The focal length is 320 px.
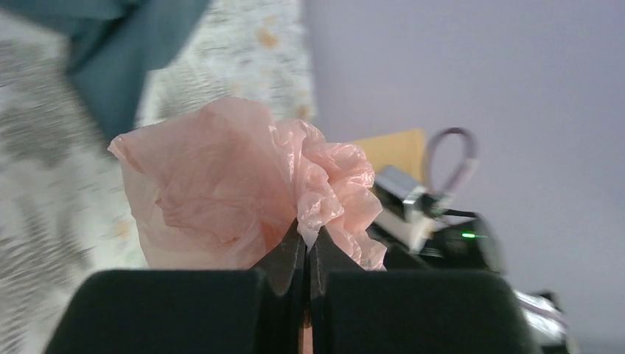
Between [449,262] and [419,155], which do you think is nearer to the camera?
[449,262]

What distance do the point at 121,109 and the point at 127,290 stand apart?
27.6 cm

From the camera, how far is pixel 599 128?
681mm

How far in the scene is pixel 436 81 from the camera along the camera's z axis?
0.779m

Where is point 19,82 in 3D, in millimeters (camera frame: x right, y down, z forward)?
(-204, -67, 217)

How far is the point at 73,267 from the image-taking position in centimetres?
23.4

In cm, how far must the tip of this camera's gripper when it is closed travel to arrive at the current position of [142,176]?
8.4

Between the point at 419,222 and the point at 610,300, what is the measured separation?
0.749 meters

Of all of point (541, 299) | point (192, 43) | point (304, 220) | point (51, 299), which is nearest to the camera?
point (304, 220)

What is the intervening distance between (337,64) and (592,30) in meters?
0.562

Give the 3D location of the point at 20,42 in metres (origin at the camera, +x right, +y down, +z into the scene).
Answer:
(-0.206, -0.097, 0.220)

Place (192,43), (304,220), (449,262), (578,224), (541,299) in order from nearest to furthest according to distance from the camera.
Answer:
(304,220)
(449,262)
(192,43)
(541,299)
(578,224)

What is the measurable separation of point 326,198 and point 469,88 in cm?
75.8

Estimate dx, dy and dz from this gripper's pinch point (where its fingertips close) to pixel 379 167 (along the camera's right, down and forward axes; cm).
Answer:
(11.5, -4.1, 39.9)

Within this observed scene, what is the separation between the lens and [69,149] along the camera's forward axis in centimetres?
24.2

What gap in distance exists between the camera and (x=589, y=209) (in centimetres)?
70.3

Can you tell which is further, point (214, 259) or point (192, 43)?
point (192, 43)

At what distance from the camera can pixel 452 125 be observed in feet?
2.549

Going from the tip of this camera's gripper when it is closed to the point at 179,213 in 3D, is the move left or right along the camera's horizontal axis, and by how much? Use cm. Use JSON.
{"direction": "left", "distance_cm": 6.1}

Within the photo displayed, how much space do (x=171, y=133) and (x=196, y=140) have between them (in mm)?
14

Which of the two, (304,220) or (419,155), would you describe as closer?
(304,220)

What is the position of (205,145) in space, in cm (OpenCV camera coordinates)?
(-5.1, -1.6, 14.9)

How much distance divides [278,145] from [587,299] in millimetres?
917

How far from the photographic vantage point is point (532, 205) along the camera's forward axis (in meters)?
0.739

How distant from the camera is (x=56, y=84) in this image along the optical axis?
0.782 ft

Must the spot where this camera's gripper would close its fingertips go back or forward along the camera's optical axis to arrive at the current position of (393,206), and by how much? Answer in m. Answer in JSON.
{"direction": "forward", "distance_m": 0.135}

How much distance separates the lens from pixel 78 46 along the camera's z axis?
0.248 metres
